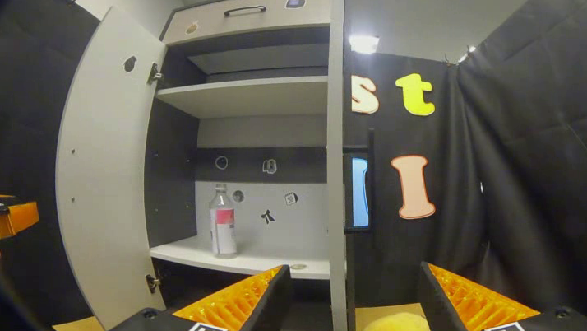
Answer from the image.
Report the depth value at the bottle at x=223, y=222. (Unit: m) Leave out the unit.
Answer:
0.597
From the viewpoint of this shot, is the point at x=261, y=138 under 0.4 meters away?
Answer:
no
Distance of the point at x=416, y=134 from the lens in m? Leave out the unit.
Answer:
1.084
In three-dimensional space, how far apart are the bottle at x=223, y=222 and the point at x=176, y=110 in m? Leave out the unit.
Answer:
0.419
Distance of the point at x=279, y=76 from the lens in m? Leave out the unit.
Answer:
0.825
